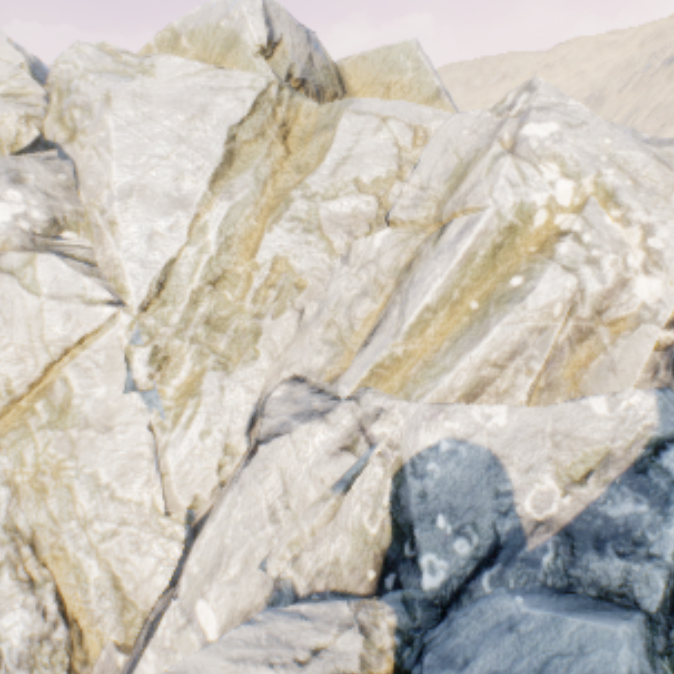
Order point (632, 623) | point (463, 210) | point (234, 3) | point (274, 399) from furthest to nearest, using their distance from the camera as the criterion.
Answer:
point (234, 3), point (274, 399), point (463, 210), point (632, 623)

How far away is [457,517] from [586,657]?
2.76 m

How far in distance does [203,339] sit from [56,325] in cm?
317

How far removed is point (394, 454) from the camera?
11.5 meters

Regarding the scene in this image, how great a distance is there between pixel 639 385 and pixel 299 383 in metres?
6.32

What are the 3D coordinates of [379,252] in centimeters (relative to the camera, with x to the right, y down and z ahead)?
(93, -189, 1522)

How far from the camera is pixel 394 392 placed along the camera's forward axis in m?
12.6

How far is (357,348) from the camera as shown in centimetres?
1447

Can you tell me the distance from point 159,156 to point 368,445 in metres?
9.66

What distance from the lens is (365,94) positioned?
23899 mm

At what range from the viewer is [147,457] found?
15.4m

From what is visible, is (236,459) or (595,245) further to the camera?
(236,459)

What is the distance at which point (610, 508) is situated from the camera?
9.14m

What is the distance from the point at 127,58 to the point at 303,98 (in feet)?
17.4

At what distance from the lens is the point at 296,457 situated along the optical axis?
493 inches

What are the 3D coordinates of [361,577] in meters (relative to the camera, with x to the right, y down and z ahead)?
(0.39, 3.32, 10.96)

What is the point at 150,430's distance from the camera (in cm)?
1542

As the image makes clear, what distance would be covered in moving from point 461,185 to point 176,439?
772 centimetres

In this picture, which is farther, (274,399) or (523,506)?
(274,399)

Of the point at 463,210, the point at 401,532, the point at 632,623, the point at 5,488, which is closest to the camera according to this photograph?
the point at 632,623

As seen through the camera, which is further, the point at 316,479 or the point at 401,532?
the point at 316,479

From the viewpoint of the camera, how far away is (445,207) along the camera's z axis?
1422 cm

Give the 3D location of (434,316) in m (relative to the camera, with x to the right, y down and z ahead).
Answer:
(1.77, -0.43, 12.79)
